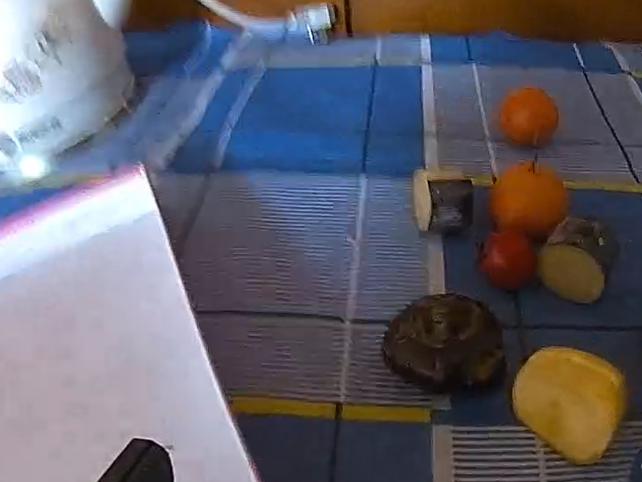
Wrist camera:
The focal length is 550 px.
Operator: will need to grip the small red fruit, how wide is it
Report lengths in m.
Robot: 0.027
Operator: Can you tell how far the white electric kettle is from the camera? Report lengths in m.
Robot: 0.283
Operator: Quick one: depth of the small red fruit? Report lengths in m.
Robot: 0.247
